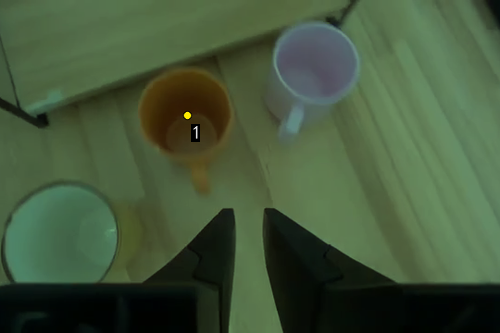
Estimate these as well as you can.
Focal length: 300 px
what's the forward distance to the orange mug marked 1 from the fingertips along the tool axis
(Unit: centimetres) I'd say 27.3 centimetres.
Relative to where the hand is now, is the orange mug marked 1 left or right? Left, no doubt.
